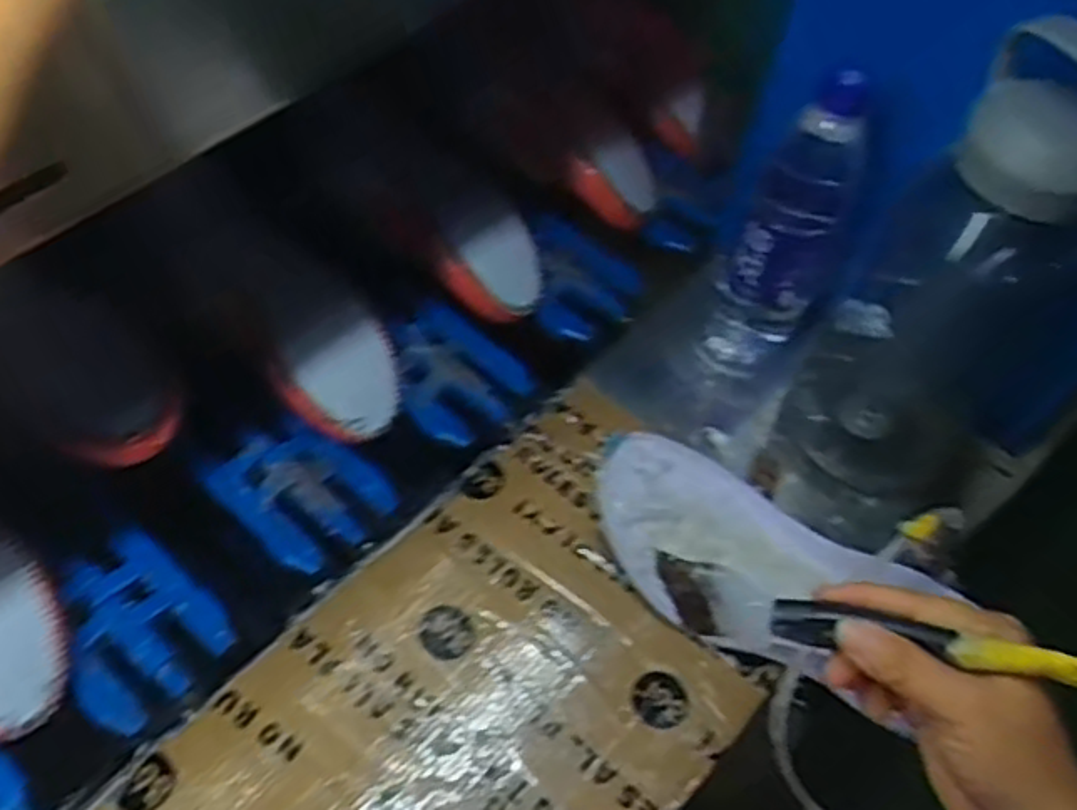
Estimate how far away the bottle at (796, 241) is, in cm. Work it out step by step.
Endpoints: (868, 85), (716, 370)
True size ~ 22.8 cm
Size in pixels = sqrt((868 - 716)**2 + (370 - 85)**2) = 323 px
Focal length ~ 950 px
Depth = focal length * true size / size in pixels = 950 * 22.8 / 323 = 67.1 cm
